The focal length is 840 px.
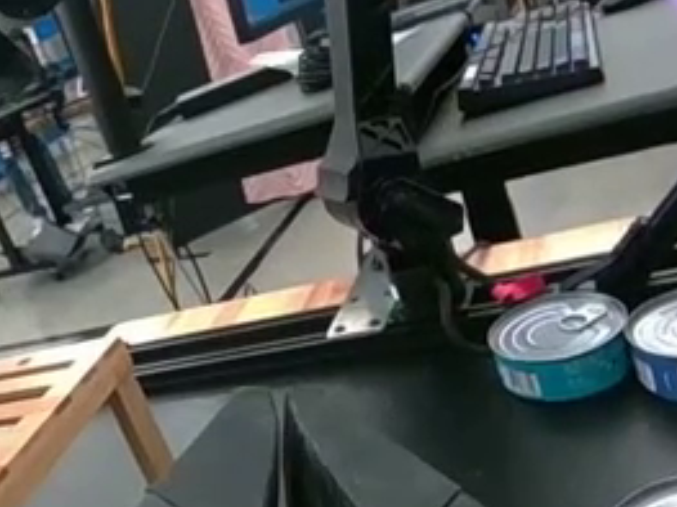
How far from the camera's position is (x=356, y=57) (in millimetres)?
592

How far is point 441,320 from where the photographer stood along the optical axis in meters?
0.660

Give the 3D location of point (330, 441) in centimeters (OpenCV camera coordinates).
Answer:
(-0.1, 2.0, 8.7)

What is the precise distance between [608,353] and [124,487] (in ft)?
1.148

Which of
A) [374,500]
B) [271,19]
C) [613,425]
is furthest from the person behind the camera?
[271,19]

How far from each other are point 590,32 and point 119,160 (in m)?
0.631

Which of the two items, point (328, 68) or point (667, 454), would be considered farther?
point (328, 68)

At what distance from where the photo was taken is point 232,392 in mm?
694

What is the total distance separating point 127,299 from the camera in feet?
11.422

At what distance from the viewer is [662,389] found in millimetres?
515

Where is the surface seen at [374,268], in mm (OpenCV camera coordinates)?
(28, 14, 759)

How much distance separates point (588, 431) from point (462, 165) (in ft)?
1.535

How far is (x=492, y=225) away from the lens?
1.023 m

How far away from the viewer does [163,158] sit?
1060 millimetres

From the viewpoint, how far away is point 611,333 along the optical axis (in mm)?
543

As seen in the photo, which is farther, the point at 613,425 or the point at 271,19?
the point at 271,19

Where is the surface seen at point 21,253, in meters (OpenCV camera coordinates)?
(-1.782, -0.003, 4.478)

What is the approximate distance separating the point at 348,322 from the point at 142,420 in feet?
1.018

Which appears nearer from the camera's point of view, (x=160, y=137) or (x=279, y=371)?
(x=279, y=371)

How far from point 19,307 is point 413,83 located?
11.098 ft

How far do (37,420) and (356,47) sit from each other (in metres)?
0.355

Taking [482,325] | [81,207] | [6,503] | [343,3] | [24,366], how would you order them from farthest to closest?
1. [81,207]
2. [482,325]
3. [343,3]
4. [24,366]
5. [6,503]

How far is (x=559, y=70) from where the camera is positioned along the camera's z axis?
0.989 metres
